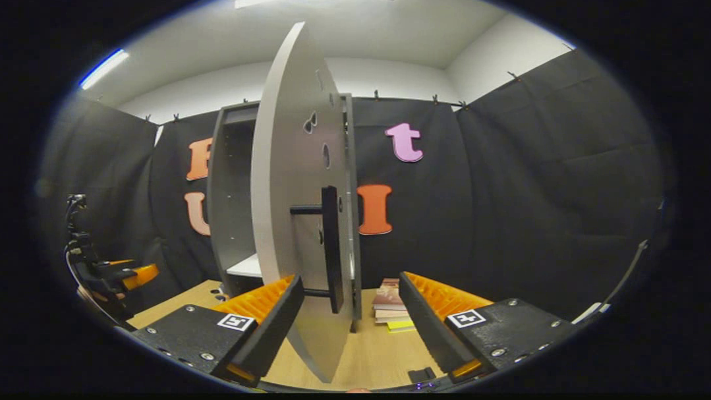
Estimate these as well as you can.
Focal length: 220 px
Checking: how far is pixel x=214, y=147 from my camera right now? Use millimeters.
213mm
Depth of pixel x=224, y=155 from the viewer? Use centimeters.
23.8cm
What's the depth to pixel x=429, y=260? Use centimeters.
96.2cm
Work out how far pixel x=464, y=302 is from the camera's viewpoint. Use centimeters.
8.5cm
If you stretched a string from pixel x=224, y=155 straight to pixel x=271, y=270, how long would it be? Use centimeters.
21.1cm
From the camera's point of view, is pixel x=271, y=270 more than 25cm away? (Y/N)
N
